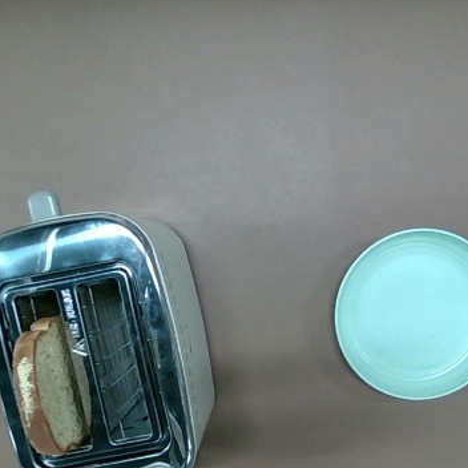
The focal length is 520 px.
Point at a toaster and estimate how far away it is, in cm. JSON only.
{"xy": [105, 271], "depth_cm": 41.6}
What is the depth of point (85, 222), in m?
0.41
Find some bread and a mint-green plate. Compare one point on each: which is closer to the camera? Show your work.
Bread: pixel (49, 375), depth ≈ 39.9 cm
Mint-green plate: pixel (422, 298), depth ≈ 60.6 cm
Comparison: 39.9 < 60.6
Closer: bread
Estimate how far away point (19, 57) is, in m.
0.57
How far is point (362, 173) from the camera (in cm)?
59.5
